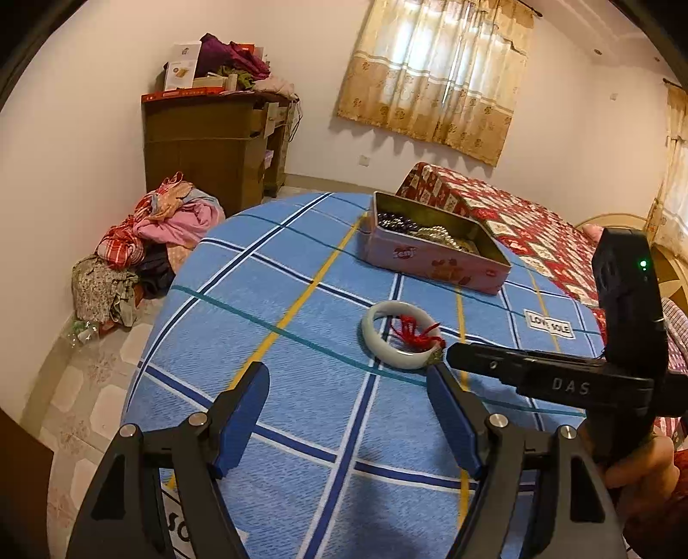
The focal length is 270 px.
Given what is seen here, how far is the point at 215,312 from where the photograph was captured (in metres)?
0.196

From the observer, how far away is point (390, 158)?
2.080 meters

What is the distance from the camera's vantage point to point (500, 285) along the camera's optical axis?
1.062 feet

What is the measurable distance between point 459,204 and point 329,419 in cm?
90.1

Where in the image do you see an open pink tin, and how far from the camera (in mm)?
[434,258], 307 mm

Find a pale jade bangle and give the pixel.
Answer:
[402,340]

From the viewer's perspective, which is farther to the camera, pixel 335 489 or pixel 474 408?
pixel 335 489

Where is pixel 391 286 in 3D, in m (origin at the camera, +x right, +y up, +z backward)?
(0.050, 0.011, -0.293)

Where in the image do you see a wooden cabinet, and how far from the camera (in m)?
(215, 142), 0.921 m

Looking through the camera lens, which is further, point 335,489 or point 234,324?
point 234,324

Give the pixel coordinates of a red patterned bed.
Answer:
(516,215)

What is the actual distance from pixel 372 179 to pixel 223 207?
4.896 ft

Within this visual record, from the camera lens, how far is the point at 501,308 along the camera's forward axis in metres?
0.308

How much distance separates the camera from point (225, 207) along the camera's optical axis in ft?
3.735

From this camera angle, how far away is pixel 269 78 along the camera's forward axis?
3.718 ft

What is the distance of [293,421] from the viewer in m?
0.145

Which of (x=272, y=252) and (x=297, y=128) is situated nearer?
(x=272, y=252)

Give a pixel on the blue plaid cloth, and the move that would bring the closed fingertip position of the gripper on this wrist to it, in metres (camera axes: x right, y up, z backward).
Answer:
[301,344], offset (-0.034, -0.002, -0.066)

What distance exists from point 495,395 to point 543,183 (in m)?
2.947

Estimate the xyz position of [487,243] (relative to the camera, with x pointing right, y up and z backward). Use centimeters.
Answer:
(23.3, 8.8, -38.9)

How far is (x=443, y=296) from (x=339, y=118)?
213.5 cm

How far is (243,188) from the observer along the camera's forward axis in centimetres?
109.5
